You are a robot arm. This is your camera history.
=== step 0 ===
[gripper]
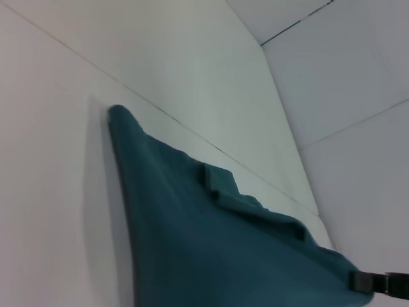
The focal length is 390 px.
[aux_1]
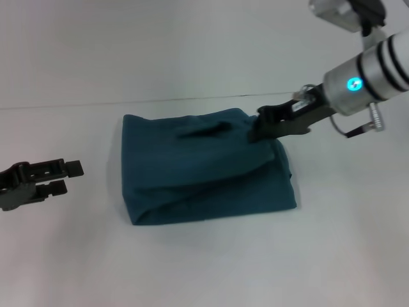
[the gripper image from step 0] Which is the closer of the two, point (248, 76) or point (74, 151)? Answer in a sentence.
That's point (74, 151).

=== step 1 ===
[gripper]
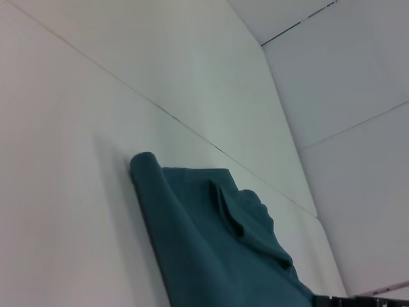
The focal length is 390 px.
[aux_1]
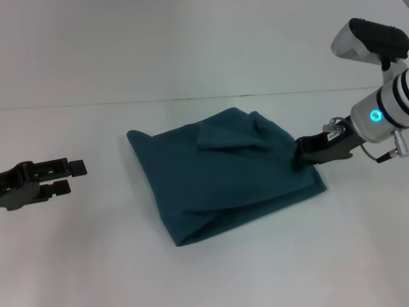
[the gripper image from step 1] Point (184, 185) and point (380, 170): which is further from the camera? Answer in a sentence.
Point (380, 170) is further.

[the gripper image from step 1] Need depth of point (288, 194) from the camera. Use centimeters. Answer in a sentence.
That's 79.2 centimeters.

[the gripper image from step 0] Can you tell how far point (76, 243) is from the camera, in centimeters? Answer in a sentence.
Point (76, 243) sits about 28.3 centimeters away.

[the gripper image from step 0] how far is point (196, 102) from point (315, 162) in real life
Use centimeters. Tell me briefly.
About 50.9 centimeters apart.

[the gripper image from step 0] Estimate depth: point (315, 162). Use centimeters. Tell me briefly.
99.0 centimeters or so.

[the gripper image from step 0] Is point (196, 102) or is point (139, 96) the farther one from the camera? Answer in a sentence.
Point (196, 102) sits farther back.

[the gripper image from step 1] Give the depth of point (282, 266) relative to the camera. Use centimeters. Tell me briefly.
Somewhere near 52.0 centimeters.

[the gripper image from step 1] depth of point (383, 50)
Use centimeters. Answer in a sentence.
Point (383, 50) sits about 95.1 centimeters away.

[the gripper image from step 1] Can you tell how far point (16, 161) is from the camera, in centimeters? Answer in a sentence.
That's 26.7 centimeters.

